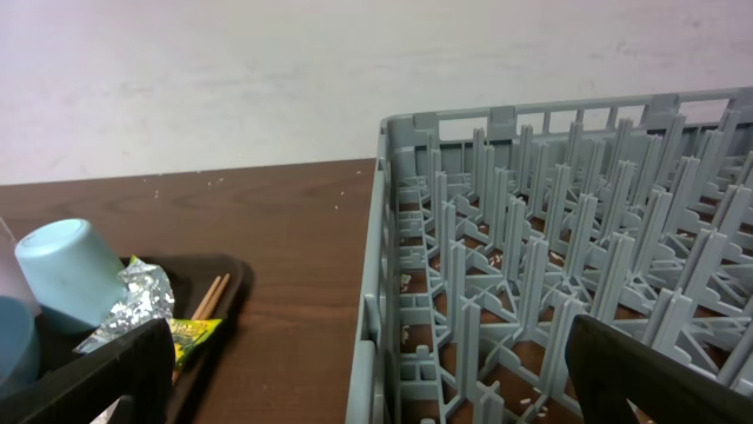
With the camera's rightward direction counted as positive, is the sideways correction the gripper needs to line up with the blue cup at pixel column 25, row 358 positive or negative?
negative
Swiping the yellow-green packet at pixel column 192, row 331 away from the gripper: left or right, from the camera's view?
left
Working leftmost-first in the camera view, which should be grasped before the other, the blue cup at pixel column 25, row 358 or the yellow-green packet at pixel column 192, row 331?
the blue cup
